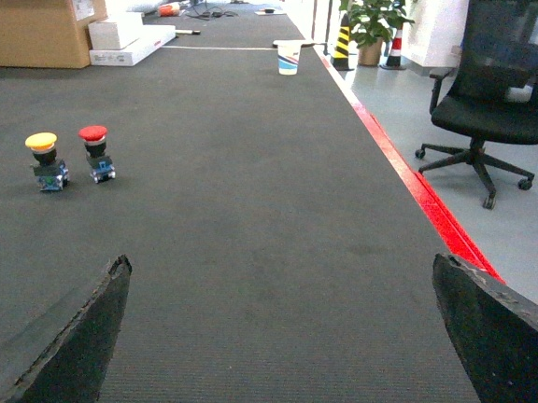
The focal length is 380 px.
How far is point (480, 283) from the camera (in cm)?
8.3
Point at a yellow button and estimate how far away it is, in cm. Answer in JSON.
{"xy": [43, 141], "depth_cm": 49.9}
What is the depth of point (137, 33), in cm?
129.6
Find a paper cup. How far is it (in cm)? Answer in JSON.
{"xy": [290, 48], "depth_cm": 106.5}
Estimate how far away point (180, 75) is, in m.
1.086
